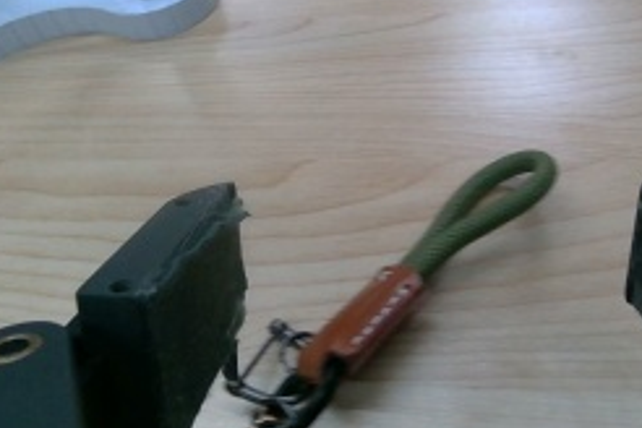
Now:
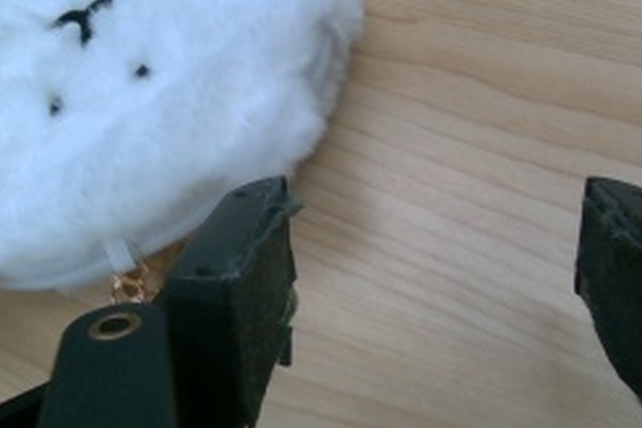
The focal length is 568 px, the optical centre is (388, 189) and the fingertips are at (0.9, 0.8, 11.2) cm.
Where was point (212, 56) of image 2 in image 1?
out of view
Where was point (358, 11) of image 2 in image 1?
out of view
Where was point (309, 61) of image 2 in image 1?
out of view
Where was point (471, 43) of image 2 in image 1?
[35, 168]
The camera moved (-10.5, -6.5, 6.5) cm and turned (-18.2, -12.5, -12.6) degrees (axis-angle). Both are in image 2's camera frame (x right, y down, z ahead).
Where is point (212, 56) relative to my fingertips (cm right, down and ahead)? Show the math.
In image 1: out of view, so can't triangulate
Depth by eye ≈ 14.1 cm
Right of the camera = (x - centre x) × depth / focal length = (212 - 388) × 14.1 / 568 = -4.4 cm
Down from the camera = (y - centre y) × depth / focal length = (56 - 189) × 14.1 / 568 = -3.3 cm
Offset = (right, down, depth) - fingertips = (-4.4, -3.3, 14.1) - (0.9, 0.8, 11.2) = (-5.3, -4.1, 2.9) cm
Between the fingers? no
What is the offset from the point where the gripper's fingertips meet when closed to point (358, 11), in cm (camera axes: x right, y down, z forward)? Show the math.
In image 1: out of view, so can't triangulate
Depth by eye ≈ 16.2 cm
Right of the camera = (x - centre x) × depth / focal length = (358 - 388) × 16.2 / 568 = -0.9 cm
Down from the camera = (y - centre y) × depth / focal length = (11 - 189) × 16.2 / 568 = -5.1 cm
Offset = (right, down, depth) - fingertips = (-0.9, -5.1, 16.2) - (0.9, 0.8, 11.2) = (-1.8, -5.9, 5.0) cm
Between the fingers? no
